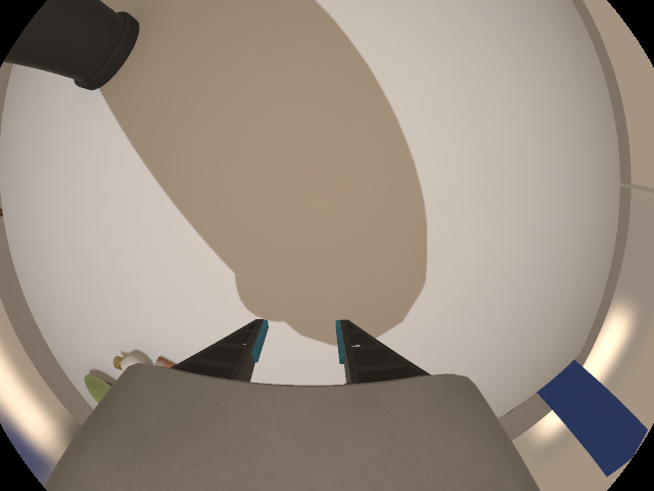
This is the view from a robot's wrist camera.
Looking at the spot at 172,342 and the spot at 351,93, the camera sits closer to the spot at 351,93.
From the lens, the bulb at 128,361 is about 16.7 cm away.
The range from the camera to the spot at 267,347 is 19.7 cm.
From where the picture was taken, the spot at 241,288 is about 17.9 cm away.
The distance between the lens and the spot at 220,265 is 17.2 cm.
